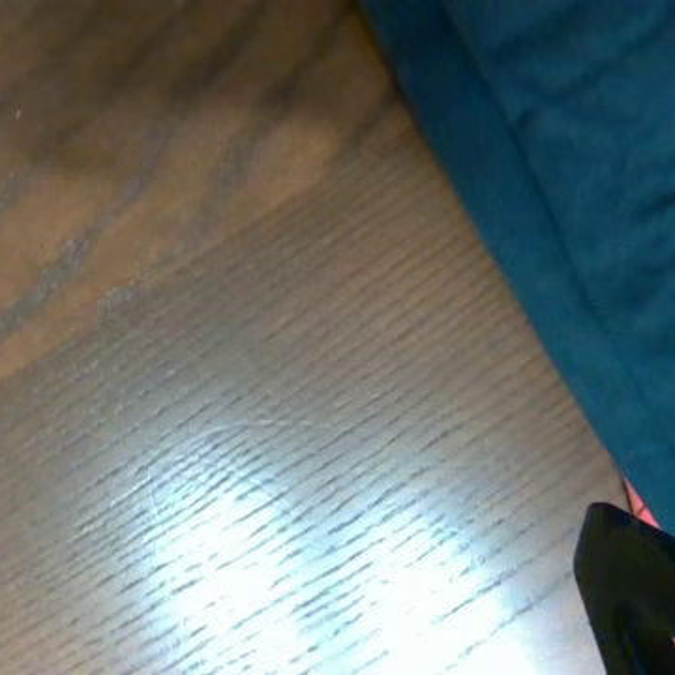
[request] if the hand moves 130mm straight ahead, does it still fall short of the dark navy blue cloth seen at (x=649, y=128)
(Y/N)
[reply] N.
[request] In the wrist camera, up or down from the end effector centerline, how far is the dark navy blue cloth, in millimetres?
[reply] Aligning the fingers with the dark navy blue cloth, as seen in the wrist camera, takes a vertical move of 55mm up.
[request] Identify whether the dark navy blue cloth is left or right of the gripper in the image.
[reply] Horizontally, the dark navy blue cloth is offset from the gripper to the right.
